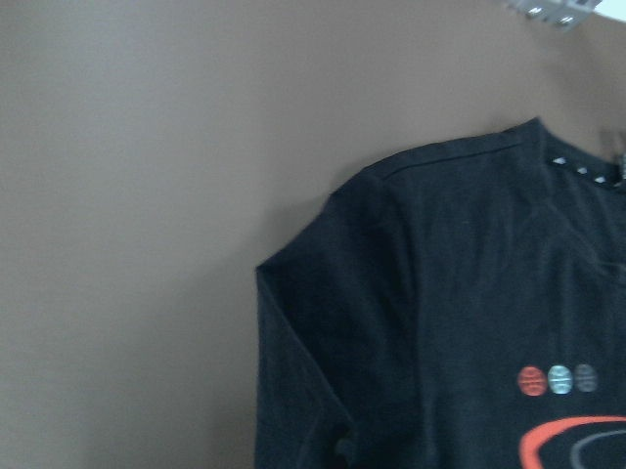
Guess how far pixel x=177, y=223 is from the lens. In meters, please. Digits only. 0.215
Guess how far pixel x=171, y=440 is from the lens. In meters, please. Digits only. 0.193
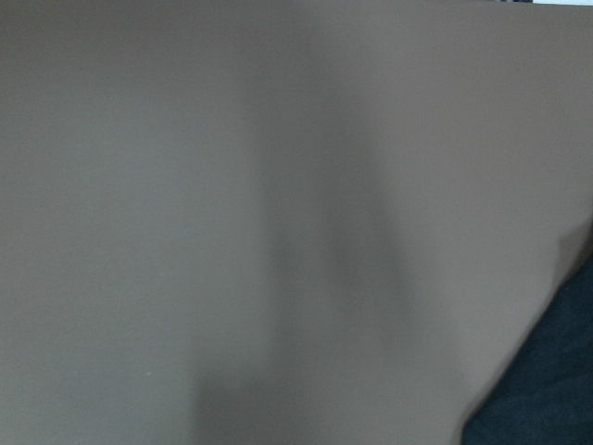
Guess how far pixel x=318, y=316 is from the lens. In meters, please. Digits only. 0.299
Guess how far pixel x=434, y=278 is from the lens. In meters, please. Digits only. 0.317
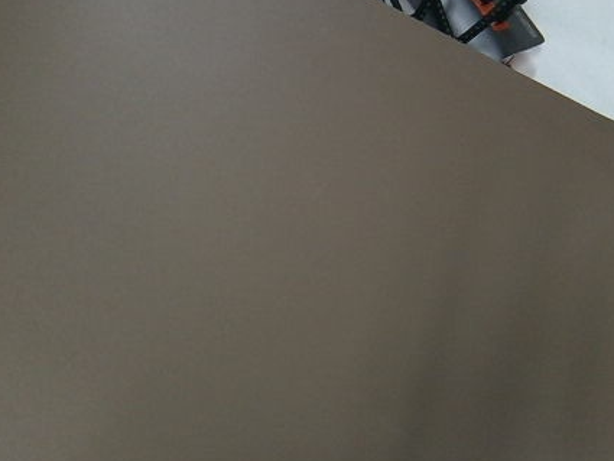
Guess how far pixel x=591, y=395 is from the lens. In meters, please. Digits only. 0.288
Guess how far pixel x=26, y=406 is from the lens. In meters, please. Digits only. 0.229
